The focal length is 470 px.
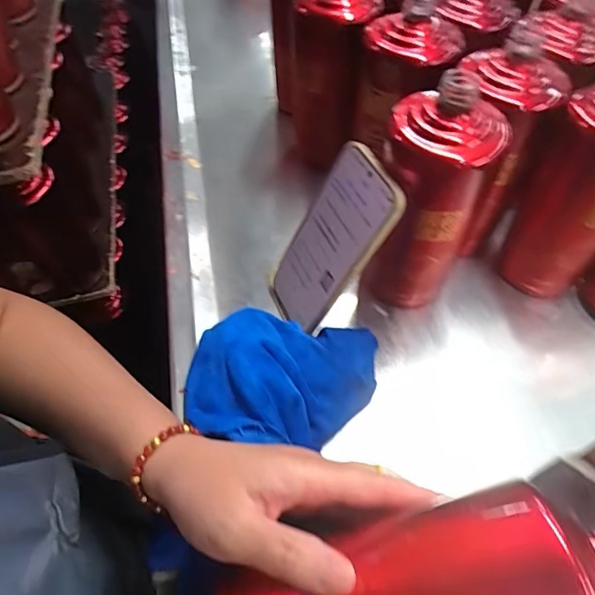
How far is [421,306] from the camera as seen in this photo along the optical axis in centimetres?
43.8

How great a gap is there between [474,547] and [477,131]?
0.247 m

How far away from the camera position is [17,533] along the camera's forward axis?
225 mm

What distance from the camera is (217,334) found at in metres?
0.385

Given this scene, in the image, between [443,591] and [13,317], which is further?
[13,317]

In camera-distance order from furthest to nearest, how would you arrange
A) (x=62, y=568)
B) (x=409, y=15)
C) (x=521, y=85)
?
(x=409, y=15), (x=521, y=85), (x=62, y=568)

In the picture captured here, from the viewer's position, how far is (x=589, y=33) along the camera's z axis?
15.13 inches

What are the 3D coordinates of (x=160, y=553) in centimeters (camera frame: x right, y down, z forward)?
(-8.1, 15.0, 27.4)

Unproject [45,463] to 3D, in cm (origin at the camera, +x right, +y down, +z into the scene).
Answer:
(-13.9, 9.1, 25.6)

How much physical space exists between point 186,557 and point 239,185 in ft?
1.289

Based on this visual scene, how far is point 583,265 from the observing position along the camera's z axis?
0.401 meters

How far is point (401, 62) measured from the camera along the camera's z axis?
0.391 metres

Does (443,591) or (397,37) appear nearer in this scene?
(443,591)

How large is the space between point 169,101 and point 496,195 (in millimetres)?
447

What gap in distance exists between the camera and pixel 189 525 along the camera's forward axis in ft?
0.769

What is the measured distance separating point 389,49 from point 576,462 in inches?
13.36

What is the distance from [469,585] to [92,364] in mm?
265

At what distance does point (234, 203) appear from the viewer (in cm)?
52.6

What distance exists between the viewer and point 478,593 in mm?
208

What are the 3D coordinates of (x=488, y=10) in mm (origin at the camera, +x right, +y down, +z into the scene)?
(171, -256, 417)

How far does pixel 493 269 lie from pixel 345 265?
195mm

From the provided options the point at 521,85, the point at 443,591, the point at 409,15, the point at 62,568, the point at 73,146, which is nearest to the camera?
the point at 443,591
